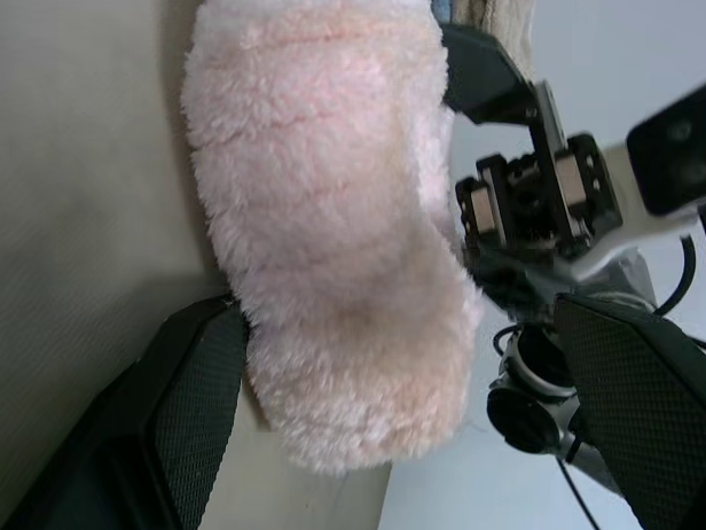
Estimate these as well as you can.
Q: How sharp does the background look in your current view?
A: Somewhat soft and blurry
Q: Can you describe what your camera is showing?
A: A fluffy pale pink fabric item sits between two black gripper fingers, with a beige surface on the left and parts of a black and white robot arm on the right.
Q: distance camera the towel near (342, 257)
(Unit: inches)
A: 3.7 inches
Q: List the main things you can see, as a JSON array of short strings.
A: ["fluffy pale pink fabric item", "black gripper fingers", "black and white robot arm parts", "black cables", "beige surface"]
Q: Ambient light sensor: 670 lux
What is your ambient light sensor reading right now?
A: My ambient light sensor reads 670 lux.
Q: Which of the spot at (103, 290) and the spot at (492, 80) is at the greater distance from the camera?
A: the spot at (492, 80)
